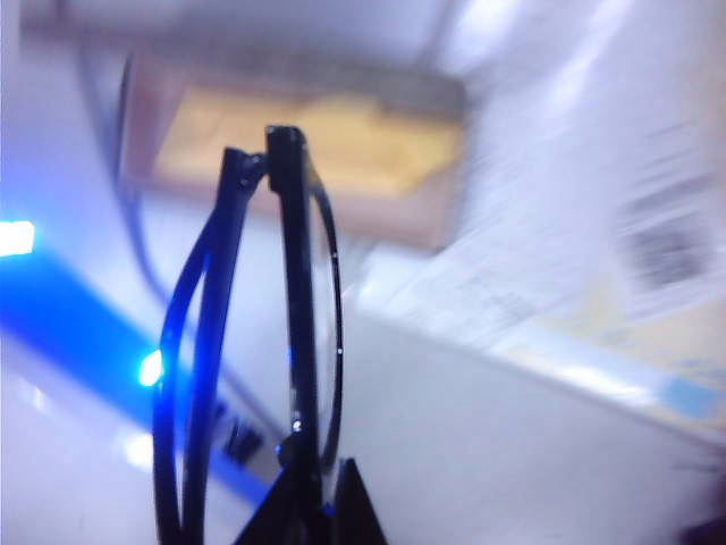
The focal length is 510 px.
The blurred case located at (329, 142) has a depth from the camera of 9.6 inches.
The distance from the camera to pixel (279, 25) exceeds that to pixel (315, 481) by 6.1 inches.
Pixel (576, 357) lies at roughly 9.6 inches from the camera.
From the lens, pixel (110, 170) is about 10.4 inches away.
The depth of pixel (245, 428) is 11.2 inches.
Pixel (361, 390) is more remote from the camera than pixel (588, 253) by 1.4 inches.
